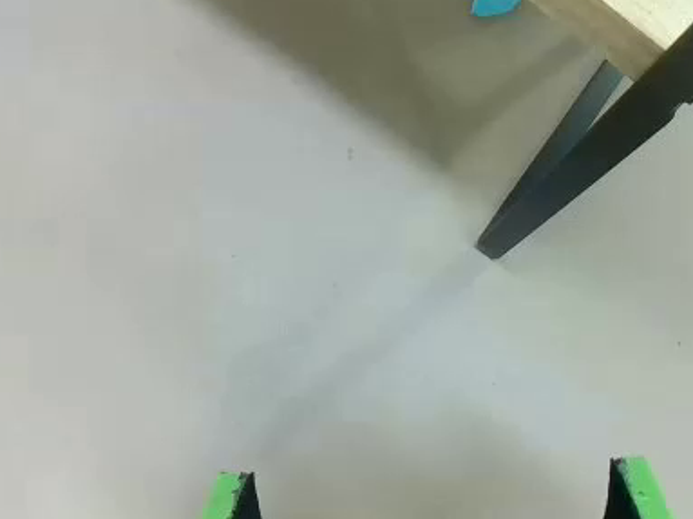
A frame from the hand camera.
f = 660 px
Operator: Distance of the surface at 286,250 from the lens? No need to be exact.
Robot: ~26 centimetres
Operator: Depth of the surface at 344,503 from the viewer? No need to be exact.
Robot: ~24 centimetres
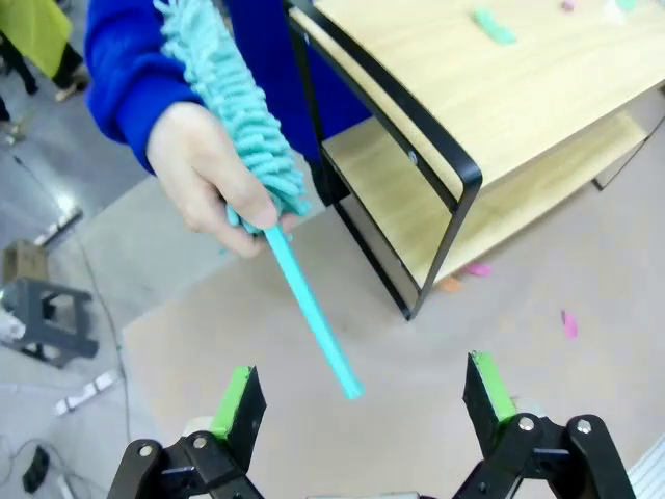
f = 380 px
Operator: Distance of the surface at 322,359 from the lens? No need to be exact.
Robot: ~49 centimetres
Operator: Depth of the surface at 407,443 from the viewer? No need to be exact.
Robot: ~44 centimetres
